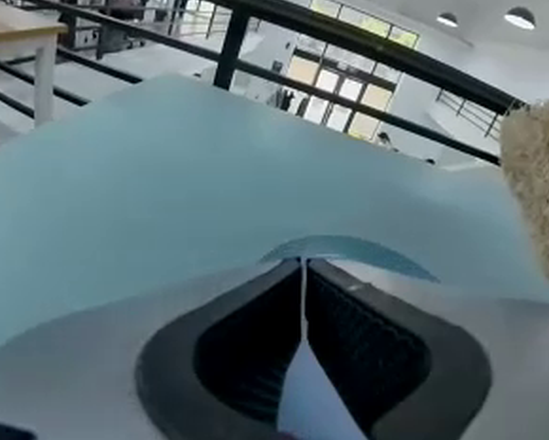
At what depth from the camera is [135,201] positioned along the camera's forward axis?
307 mm

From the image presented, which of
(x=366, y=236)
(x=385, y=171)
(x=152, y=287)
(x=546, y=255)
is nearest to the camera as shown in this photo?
(x=546, y=255)

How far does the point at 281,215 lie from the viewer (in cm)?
37.2

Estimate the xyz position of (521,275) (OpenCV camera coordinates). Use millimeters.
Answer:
(405, 126, 402)

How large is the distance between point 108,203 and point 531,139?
360mm

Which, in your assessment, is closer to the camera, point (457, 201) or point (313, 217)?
point (313, 217)

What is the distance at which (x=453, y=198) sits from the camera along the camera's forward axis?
1.870 feet

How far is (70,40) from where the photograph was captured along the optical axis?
74.64 inches

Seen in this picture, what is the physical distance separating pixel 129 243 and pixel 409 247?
350 millimetres

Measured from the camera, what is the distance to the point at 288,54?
634.7cm

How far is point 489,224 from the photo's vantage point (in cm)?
51.6

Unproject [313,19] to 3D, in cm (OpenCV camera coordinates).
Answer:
(10.4, -55.6, 65.9)

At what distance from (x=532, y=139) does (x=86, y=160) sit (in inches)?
16.76

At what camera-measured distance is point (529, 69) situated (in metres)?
3.73

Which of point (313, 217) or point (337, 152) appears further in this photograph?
point (337, 152)

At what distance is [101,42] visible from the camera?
194.6 centimetres

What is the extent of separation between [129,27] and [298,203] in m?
0.90

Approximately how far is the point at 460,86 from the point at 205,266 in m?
0.88

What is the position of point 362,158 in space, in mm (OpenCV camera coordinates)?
(191, -128, 591)

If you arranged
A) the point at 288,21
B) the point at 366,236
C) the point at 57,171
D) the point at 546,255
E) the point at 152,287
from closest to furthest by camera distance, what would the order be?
the point at 546,255 → the point at 152,287 → the point at 57,171 → the point at 366,236 → the point at 288,21

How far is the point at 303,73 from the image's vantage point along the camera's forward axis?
6512mm

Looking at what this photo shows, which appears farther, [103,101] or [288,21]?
[288,21]

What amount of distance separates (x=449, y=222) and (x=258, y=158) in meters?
0.36
